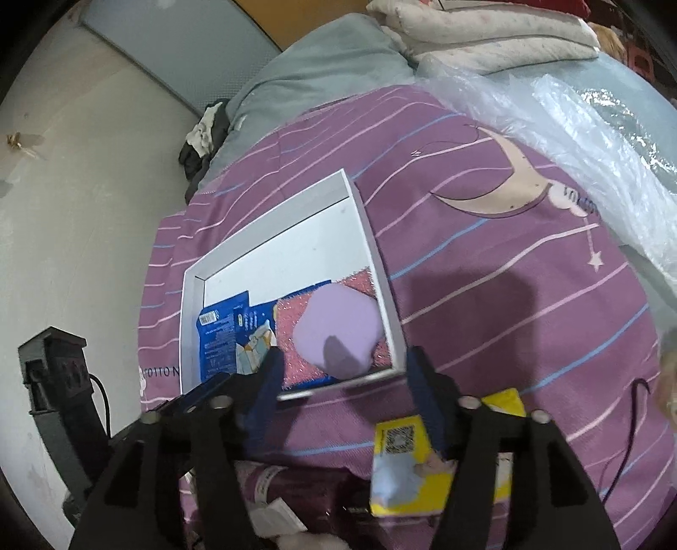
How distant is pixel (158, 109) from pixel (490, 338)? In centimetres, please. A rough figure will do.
The distance is about 112 centimetres.
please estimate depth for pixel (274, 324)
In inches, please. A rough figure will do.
10 inches from the camera.
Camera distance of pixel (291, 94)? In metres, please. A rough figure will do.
Depth: 0.47 metres.
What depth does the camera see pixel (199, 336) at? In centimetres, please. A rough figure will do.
It's roughly 30 centimetres from the lens.
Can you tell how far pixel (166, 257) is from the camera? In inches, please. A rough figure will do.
16 inches from the camera.
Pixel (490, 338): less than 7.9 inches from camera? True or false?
true
